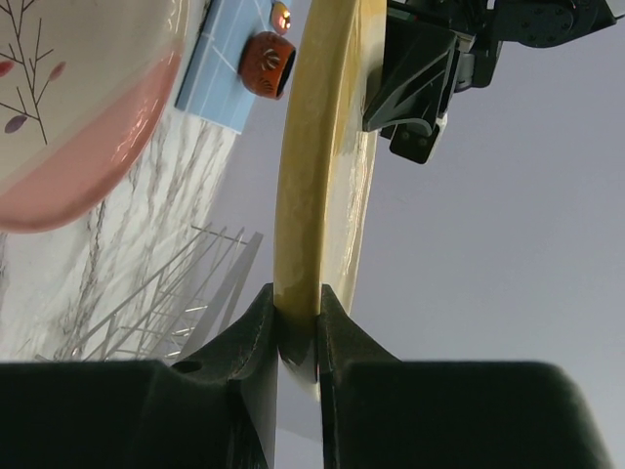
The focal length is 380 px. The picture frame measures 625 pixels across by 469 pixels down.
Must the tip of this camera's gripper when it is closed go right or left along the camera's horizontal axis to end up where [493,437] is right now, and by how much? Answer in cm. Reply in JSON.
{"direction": "right", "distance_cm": 2.0}

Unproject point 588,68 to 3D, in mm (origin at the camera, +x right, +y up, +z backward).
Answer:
(472, 290, -655)

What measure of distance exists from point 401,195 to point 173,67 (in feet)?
1.639

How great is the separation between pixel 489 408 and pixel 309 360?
89 mm

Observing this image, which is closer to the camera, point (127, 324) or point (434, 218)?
point (127, 324)

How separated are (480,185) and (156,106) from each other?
0.589 m

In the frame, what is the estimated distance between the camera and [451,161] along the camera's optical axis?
0.698 m

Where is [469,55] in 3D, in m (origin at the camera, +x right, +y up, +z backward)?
(0.139, 0.163, -0.342)

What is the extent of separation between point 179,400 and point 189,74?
36.9 cm

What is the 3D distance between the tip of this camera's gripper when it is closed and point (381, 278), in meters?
0.611

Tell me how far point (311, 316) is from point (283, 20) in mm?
573

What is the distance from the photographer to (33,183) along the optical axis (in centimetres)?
20.1

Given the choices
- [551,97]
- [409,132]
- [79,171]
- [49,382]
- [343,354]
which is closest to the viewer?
[49,382]

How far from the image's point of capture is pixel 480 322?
29.41 inches

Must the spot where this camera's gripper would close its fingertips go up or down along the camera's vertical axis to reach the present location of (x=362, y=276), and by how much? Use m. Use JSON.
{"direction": "down", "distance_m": 0.056}

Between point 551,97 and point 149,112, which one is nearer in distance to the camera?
point 149,112

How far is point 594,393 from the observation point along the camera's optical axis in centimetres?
76.1

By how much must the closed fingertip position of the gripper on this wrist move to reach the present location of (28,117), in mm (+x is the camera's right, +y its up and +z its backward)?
(-130, 76, -31)

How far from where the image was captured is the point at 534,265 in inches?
28.40

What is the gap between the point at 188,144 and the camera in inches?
17.51

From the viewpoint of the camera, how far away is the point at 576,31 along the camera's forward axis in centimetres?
27.9

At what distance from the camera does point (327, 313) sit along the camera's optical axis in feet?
0.347

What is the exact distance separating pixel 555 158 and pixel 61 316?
30.32 inches

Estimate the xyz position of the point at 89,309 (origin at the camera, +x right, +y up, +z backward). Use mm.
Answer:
(-214, -69, -360)

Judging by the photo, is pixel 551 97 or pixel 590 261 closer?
pixel 551 97

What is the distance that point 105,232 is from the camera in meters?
0.327

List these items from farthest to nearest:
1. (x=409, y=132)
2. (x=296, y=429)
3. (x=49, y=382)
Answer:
(x=296, y=429)
(x=409, y=132)
(x=49, y=382)
